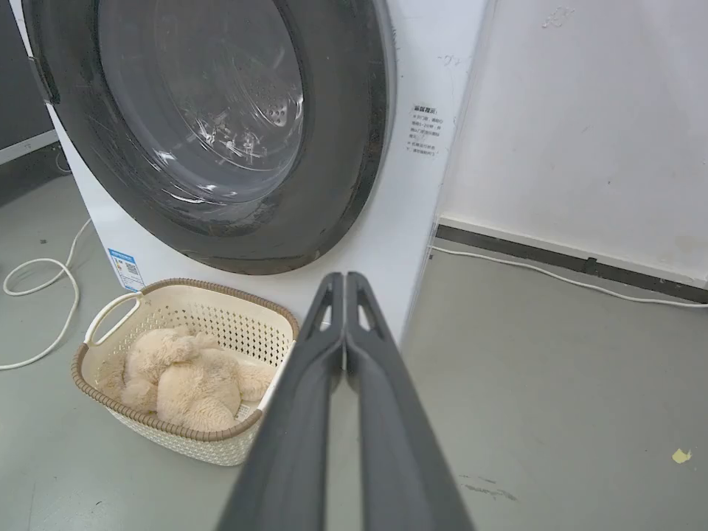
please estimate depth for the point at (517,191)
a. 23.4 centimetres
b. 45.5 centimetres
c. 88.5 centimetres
c. 88.5 centimetres

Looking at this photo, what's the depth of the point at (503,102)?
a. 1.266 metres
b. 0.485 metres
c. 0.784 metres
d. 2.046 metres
c. 0.784 metres

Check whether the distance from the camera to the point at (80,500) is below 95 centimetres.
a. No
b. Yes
b. Yes

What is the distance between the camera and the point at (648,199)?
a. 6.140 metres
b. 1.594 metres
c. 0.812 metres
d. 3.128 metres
c. 0.812 metres

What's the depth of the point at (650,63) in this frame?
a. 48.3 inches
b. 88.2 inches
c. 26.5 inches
c. 26.5 inches

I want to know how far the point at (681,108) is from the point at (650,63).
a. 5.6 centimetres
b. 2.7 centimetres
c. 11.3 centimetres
c. 11.3 centimetres

